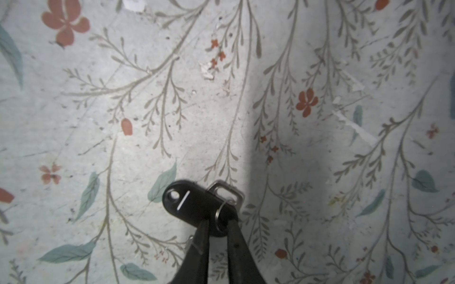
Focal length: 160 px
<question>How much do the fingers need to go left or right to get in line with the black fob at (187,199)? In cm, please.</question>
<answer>Roughly 1.7 cm left for the black fob at (187,199).</answer>
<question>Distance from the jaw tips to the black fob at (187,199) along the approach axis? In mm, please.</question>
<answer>Around 5 mm to go.</answer>
